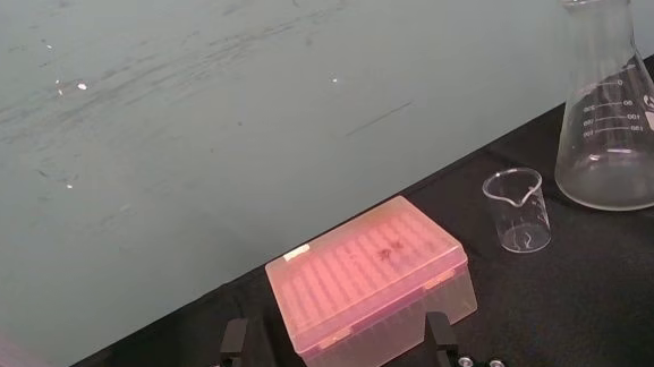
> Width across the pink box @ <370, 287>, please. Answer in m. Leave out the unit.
0.115
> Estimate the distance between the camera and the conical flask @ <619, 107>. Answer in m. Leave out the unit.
0.295
